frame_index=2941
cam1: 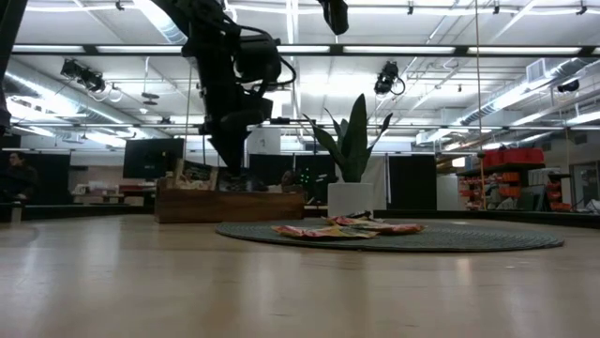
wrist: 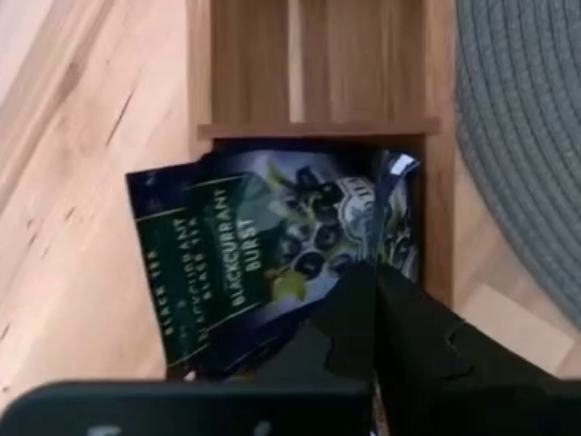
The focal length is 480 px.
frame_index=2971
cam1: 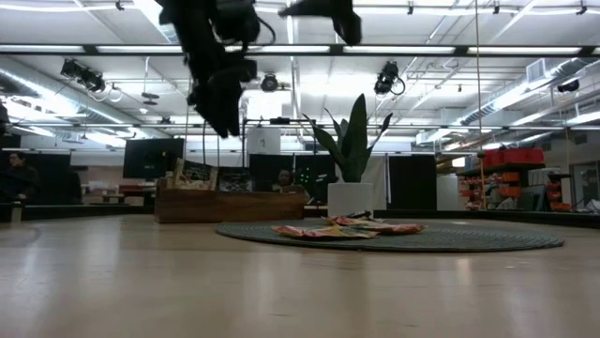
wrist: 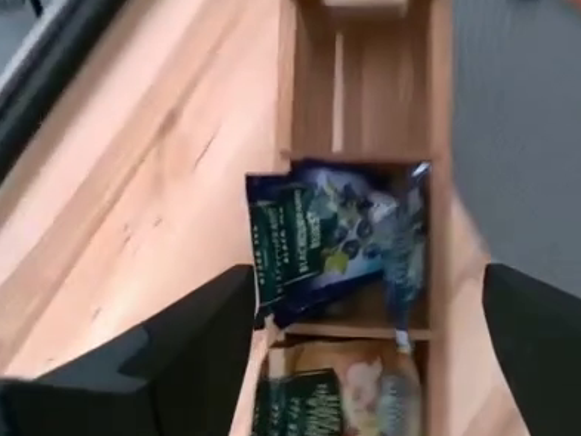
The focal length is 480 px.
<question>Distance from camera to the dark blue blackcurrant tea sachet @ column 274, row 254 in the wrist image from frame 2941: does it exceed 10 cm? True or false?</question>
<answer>true</answer>
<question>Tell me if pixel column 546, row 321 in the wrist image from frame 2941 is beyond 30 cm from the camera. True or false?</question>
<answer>false</answer>
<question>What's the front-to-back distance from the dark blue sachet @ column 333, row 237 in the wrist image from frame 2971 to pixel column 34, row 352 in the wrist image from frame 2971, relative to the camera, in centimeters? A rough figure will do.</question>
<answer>8 cm</answer>
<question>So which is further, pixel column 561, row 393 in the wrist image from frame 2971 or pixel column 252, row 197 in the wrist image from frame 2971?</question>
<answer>pixel column 252, row 197 in the wrist image from frame 2971</answer>
